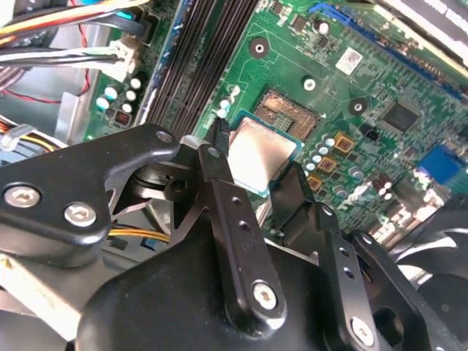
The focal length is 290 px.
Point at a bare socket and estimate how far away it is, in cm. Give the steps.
Location: (289, 113)
Opposite edges: (260, 99), (312, 130)
Apparent span = √((312 − 260)² + (130 − 99)²) = 61 px
Real span ≈ 4.2 cm
Depth = focal length × real span ÷ apparent span = 290 × 4.2 ÷ 61 = 20.0 cm
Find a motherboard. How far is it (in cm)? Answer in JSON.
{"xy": [351, 65], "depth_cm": 17.5}
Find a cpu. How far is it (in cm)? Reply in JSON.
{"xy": [264, 149], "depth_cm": 15.2}
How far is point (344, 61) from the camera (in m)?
0.17
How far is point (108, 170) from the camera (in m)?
0.08
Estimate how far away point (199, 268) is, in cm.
7.1
